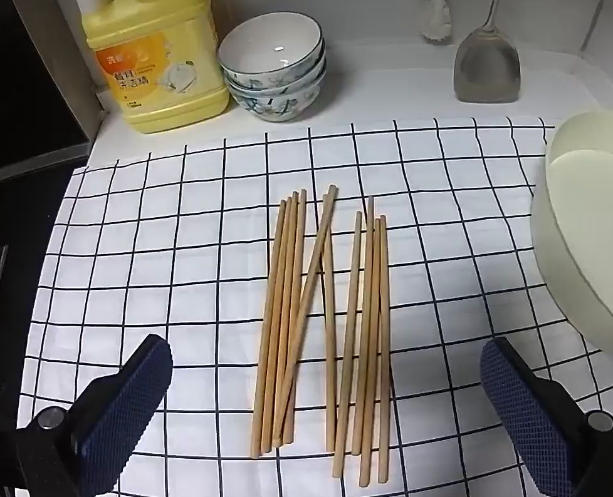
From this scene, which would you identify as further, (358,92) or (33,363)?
(358,92)

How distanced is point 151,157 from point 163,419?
28.6cm

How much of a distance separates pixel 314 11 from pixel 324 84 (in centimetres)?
10.0

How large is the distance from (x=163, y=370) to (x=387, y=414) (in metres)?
0.22

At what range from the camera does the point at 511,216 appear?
13.80 inches

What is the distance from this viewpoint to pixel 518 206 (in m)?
0.36

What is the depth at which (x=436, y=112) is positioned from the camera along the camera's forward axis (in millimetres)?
433

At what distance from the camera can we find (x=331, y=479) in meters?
0.25

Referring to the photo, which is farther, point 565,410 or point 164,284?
point 164,284

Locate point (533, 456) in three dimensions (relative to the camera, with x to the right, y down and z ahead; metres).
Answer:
(0.052, 0.050, 0.069)

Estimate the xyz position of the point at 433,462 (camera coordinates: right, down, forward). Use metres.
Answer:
(0.095, 0.167, 0.251)

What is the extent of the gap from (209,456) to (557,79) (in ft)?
2.17

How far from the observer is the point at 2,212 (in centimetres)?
41.8

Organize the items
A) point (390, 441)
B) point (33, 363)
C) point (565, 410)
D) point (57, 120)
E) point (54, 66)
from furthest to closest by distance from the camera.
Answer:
point (57, 120)
point (54, 66)
point (33, 363)
point (390, 441)
point (565, 410)

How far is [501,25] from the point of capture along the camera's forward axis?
419 mm

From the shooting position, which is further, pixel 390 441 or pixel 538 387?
pixel 390 441

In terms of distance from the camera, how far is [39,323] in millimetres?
319

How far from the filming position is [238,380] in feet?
0.97

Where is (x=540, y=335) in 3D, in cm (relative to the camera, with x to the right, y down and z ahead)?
(20.7, 8.0, 29.1)

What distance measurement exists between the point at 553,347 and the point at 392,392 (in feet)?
0.50

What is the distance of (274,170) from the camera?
0.39 meters

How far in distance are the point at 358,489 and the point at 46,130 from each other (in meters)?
0.54

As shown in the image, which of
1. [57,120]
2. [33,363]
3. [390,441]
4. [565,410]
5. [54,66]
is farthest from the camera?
[57,120]
